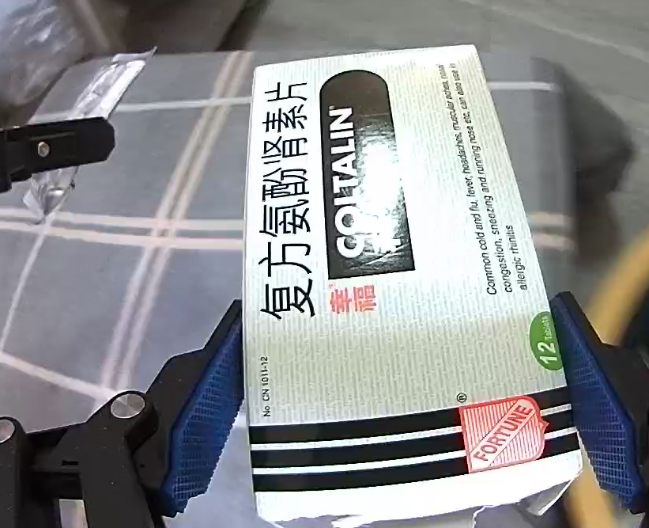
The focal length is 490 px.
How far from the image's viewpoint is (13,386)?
29.6cm

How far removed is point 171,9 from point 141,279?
582 mm

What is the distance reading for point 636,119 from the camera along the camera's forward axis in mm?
545

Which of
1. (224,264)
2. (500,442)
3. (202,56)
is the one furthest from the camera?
(202,56)

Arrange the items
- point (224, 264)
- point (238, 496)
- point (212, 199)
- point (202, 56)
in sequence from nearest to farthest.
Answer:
point (238, 496) → point (224, 264) → point (212, 199) → point (202, 56)

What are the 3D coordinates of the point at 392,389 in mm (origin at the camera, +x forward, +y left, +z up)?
(100, -13, -27)

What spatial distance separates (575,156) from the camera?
14.77 inches

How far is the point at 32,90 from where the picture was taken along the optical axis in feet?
2.172

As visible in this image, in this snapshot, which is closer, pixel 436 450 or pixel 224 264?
pixel 436 450

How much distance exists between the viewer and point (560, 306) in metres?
0.099

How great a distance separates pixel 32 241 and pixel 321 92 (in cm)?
33.7

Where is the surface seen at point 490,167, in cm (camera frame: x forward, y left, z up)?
(11.3, -4.1, 2.3)

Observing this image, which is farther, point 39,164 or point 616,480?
point 39,164

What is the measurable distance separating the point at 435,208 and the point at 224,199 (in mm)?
244

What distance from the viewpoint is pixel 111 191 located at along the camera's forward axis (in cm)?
36.3

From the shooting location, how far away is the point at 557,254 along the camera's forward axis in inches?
10.09

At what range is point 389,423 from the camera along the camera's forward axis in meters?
0.097

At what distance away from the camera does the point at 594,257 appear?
1.585 ft

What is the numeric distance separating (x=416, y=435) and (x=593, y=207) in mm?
516

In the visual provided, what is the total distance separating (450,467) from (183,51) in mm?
673

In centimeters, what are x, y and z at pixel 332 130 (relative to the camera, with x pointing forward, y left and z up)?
(12.5, -0.2, 3.5)

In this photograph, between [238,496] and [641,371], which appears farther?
[238,496]

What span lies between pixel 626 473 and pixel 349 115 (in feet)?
0.351
